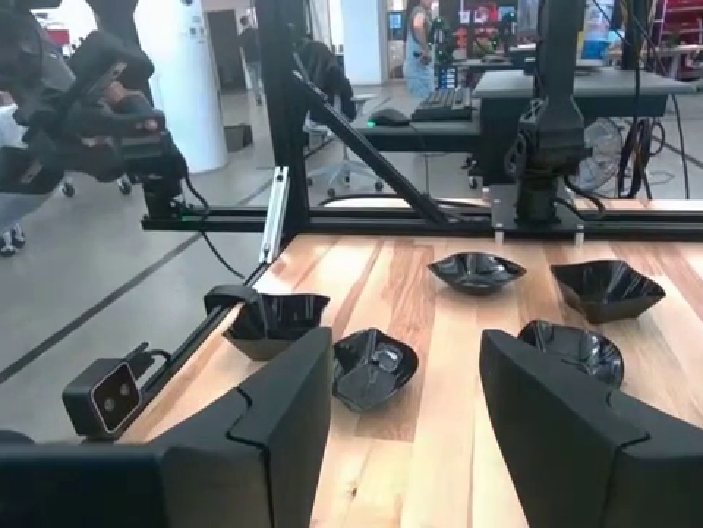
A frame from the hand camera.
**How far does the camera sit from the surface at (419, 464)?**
Roughly 0.334 m.

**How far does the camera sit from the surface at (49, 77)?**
Roughly 0.398 m.

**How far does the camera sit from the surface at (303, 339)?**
Roughly 0.099 m.

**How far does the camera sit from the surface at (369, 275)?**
Roughly 0.613 m.

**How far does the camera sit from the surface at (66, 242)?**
Roughly 3.177 m.

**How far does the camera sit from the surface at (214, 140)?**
Roughly 4.229 m.

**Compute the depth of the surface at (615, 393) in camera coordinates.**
Roughly 0.072 m.

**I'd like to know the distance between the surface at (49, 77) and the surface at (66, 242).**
Roughly 3.227 m.

